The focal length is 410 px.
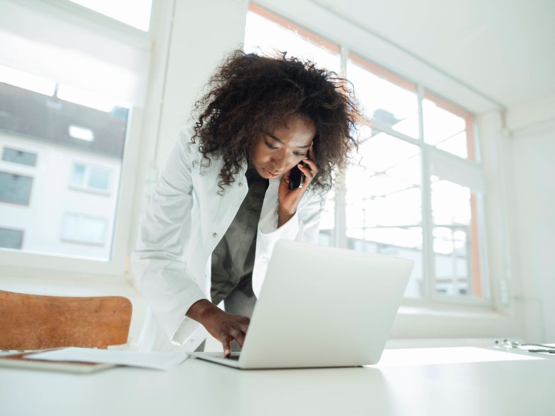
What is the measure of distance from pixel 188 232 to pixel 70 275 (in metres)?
1.01

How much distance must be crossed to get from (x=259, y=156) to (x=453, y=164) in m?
3.63

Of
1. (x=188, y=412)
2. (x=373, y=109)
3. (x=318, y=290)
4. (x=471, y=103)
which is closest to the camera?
(x=188, y=412)

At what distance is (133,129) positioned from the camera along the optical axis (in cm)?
231

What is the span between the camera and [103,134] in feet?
7.36

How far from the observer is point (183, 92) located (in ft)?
7.72

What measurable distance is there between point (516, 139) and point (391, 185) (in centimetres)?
197

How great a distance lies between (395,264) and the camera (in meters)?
0.76

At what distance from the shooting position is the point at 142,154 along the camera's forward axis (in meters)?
2.31

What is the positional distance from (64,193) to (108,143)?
367mm

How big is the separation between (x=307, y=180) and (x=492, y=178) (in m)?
3.97

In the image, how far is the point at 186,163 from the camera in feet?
3.99

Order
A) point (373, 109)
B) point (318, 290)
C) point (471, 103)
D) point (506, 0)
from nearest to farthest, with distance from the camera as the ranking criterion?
point (318, 290)
point (506, 0)
point (373, 109)
point (471, 103)

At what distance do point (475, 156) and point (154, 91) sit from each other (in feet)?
12.7

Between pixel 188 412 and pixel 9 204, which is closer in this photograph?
pixel 188 412

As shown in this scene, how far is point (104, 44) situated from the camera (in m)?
2.27

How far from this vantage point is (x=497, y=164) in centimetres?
455

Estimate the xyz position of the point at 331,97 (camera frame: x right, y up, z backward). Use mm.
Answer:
(174, 355, -1307)

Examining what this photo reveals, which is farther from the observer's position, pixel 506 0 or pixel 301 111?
pixel 506 0

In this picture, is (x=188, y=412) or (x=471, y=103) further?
(x=471, y=103)

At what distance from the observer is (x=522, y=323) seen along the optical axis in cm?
429

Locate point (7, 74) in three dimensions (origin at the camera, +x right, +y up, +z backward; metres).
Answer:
(-1.35, 0.67, -2.03)

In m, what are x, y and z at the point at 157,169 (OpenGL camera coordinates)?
(-0.65, 0.21, -2.20)
